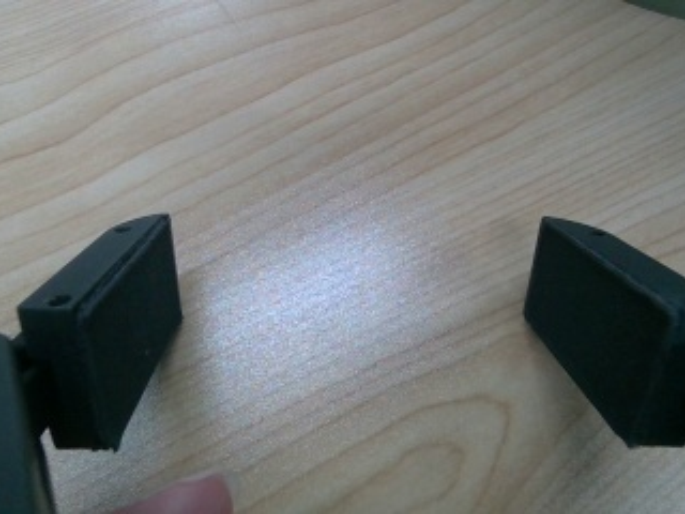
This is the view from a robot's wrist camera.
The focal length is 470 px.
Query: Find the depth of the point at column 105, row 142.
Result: Depth: 12.1 centimeters.
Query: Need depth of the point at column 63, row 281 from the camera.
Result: About 6.6 centimeters from the camera.
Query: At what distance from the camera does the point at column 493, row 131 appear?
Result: That's 13.0 centimeters.
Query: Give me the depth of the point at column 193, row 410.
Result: Around 9.5 centimeters.
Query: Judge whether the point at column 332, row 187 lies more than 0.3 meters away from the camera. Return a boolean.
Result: False
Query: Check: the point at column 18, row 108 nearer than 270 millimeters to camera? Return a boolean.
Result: True
